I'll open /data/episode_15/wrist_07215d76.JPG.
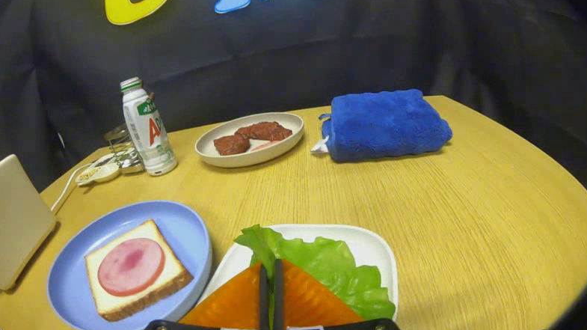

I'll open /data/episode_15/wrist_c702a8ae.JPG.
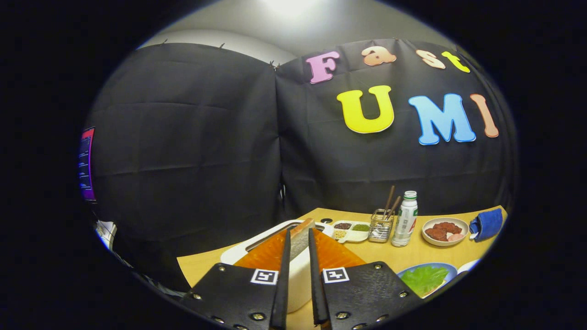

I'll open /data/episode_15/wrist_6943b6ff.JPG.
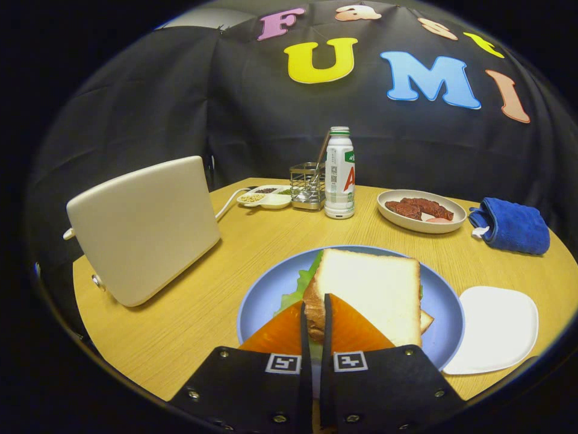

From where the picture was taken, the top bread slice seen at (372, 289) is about 13.2 centimetres away.
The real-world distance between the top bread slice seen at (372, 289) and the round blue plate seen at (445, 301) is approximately 8.6 centimetres.
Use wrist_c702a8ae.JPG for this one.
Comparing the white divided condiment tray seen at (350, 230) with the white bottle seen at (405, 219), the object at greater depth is the white divided condiment tray.
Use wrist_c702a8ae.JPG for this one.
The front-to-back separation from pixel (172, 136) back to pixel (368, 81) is 16.2 centimetres.
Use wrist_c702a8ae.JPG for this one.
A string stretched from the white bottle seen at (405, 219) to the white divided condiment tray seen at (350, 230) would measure 21.6 centimetres.
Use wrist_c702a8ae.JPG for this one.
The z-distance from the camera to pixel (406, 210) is 31.6 centimetres.
